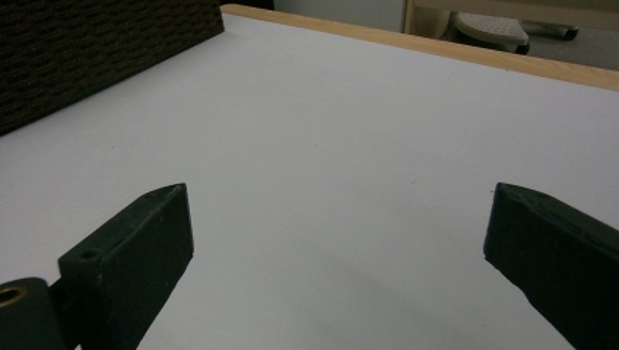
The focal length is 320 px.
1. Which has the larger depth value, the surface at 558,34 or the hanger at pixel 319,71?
Not in the image.
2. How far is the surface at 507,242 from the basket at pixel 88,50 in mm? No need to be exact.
470 mm.
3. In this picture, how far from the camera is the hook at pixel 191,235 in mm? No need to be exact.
Hook not visible.
